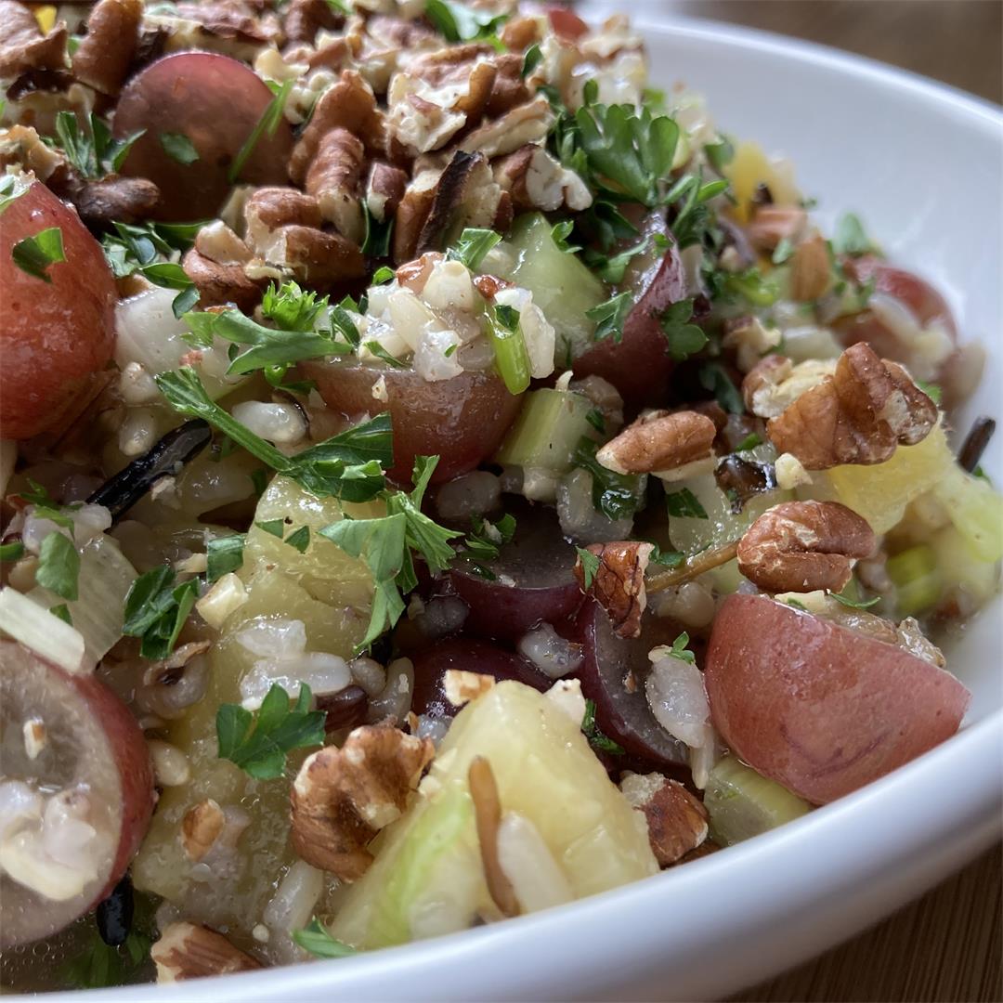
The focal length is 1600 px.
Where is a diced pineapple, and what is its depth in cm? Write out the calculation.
Position in the image: (527, 788)
Edges: (332, 929), (597, 761)
Size in the image = √((597 − 332)² + (929 − 761)²) = 314 px
Physical size ≈ 2.5 cm
Distance from the camera = focal length × physical size ÷ size in the image = 1600 × 2.5 ÷ 314 = 12.7 cm
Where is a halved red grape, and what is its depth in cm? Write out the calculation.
Position in the image: (423, 413)
Edges: (301, 371), (503, 436)
Size in the image = √((503 − 301)² + (436 − 371)²) = 212 px
Physical size ≈ 2.0 cm
Distance from the camera = focal length × physical size ÷ size in the image = 1600 × 2.0 ÷ 212 = 15.1 cm
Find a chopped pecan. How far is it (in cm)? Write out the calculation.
Position in the image: (854, 414)
Edges: (770, 438), (923, 392)
Size in the image = √((923 − 770)² + (438 − 392)²) = 160 px
Physical size ≈ 1.6 cm
Distance from the camera = focal length × physical size ÷ size in the image = 1600 × 1.6 ÷ 160 = 16.0 cm
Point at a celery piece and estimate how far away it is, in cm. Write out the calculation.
Position in the image: (553, 283)
Edges: (517, 218), (588, 347)
Size in the image = √((588 − 517)² + (347 − 218)²) = 147 px
Physical size ≈ 1.5 cm
Distance from the camera = focal length × physical size ÷ size in the image = 1600 × 1.5 ÷ 147 = 16.3 cm
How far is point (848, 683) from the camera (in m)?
0.14
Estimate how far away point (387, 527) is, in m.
0.14
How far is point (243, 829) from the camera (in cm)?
13.8
